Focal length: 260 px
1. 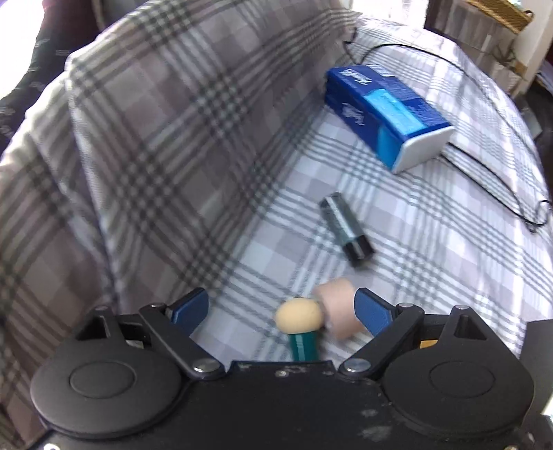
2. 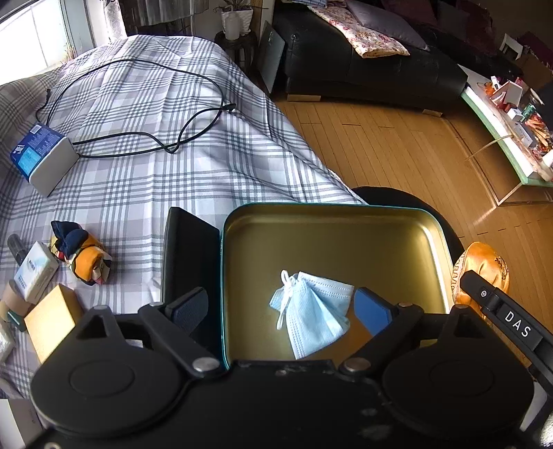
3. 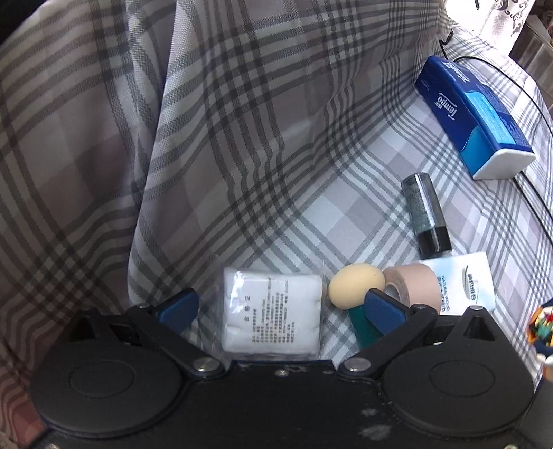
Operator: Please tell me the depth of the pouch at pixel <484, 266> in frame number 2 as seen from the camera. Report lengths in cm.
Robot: about 16.5 centimeters
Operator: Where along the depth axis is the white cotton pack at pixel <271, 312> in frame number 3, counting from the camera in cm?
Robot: about 13.9 centimeters
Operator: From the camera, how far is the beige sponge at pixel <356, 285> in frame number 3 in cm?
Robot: about 14.9 centimeters
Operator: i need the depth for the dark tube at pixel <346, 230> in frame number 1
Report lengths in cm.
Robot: about 22.2 centimeters
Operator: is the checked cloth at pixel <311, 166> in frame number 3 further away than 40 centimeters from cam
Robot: no
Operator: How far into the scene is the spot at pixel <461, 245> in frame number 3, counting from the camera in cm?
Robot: about 19.1 centimeters
